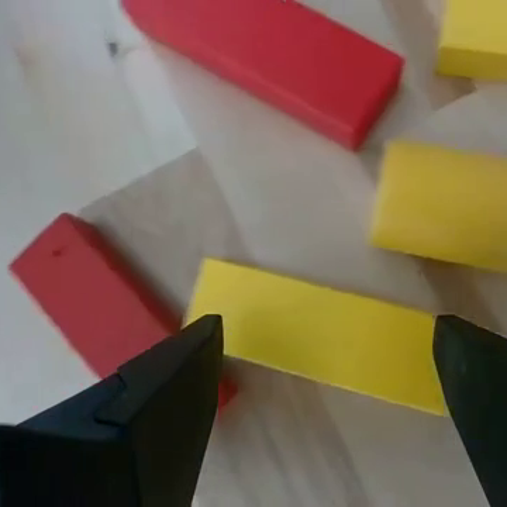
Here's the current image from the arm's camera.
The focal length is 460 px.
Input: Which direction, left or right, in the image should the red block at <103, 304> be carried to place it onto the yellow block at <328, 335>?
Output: right
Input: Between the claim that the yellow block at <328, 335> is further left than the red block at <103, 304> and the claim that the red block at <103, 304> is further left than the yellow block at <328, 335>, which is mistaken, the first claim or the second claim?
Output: the first claim
